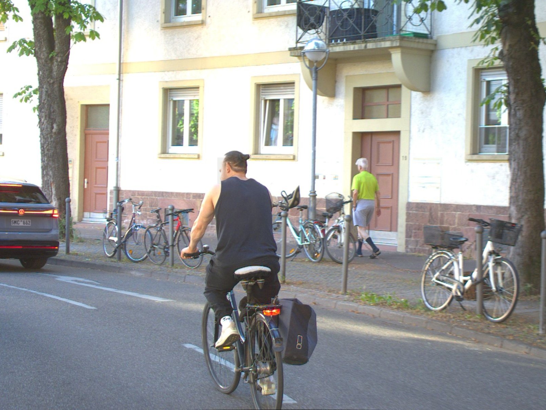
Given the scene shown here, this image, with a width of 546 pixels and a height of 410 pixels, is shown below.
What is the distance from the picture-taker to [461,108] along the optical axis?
69.4ft

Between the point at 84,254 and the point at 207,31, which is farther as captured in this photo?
the point at 207,31

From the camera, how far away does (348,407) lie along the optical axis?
811 cm

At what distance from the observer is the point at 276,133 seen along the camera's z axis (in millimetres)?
25590

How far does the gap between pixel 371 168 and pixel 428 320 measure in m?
8.45

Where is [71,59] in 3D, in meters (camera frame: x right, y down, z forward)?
(-4.20, -3.00, 24.35)

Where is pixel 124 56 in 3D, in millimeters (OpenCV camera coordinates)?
(-3619, -3602, 28565)

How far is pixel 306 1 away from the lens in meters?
25.1

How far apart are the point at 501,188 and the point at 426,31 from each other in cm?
350

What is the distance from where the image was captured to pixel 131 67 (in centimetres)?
2834

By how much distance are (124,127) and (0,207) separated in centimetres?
1036

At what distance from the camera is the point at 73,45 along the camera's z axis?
24.3 metres

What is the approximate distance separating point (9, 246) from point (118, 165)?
1160 centimetres

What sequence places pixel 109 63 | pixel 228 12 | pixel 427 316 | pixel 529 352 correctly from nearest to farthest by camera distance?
pixel 529 352 < pixel 427 316 < pixel 228 12 < pixel 109 63

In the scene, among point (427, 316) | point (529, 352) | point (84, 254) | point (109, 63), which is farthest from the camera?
point (109, 63)

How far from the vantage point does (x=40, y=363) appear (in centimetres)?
975

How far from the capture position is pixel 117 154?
97.8 feet

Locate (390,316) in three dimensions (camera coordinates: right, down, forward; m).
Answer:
(1.38, 1.30, 13.71)

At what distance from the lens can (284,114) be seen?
84.9 feet

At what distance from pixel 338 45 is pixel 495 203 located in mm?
5346

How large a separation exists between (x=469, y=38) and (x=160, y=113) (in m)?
9.29

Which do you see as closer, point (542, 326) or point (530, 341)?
point (530, 341)

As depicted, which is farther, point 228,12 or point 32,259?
point 228,12
